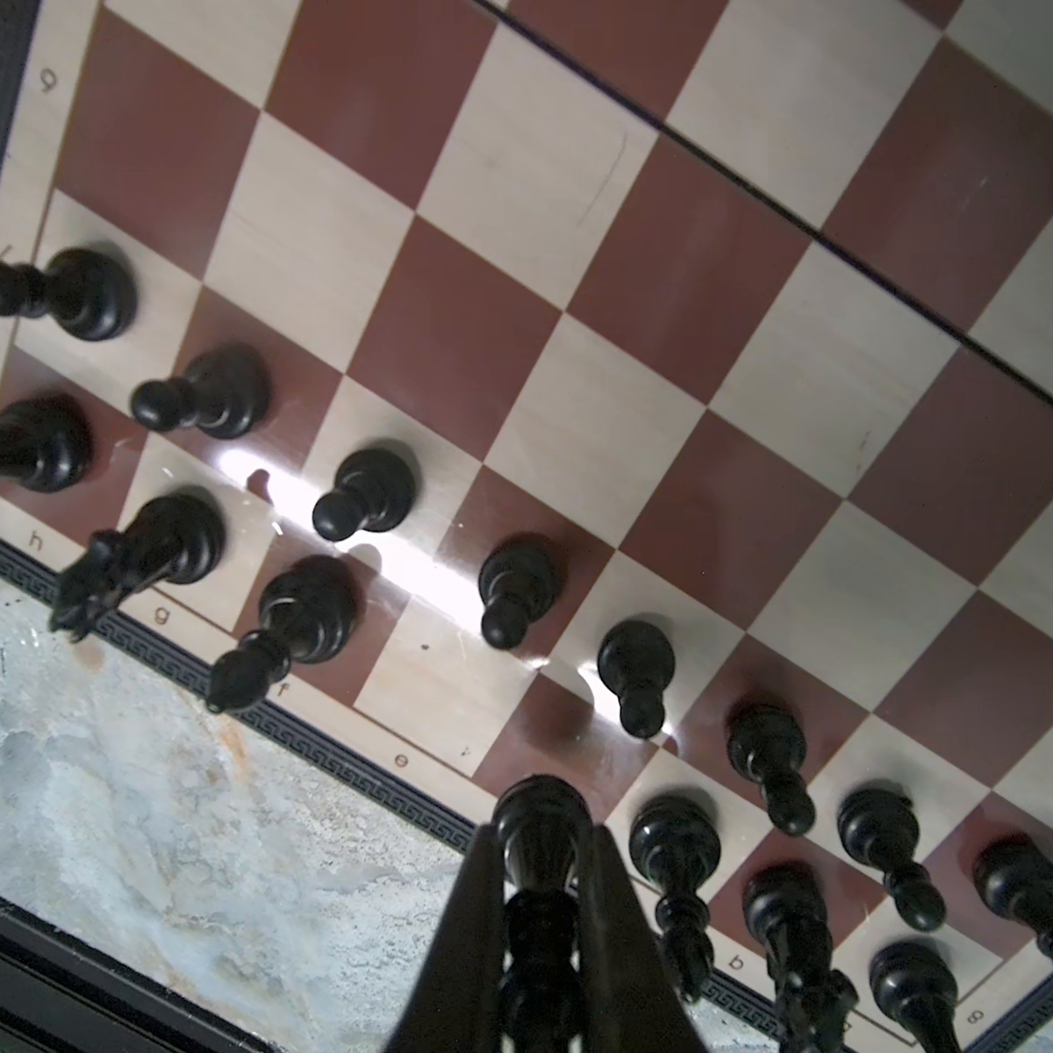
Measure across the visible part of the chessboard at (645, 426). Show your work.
Actual size ≈ 14.2 cm
Edge pixels: (404, 816), (782, 207)
Size in pixels = sqrt((782 - 404)^2 + (816 - 207)^2) = 717 px
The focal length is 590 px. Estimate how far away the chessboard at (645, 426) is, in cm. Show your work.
Depth = focal length * actual size / size in pixels = 590 * 14.2 / 717 = 11.7 cm
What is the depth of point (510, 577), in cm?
11.3
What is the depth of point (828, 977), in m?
0.12
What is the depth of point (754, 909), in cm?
13.1
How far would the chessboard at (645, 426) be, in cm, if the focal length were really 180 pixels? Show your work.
Depth = focal length * actual size / size in pixels = 180 * 14.2 / 717 = 3.6 cm
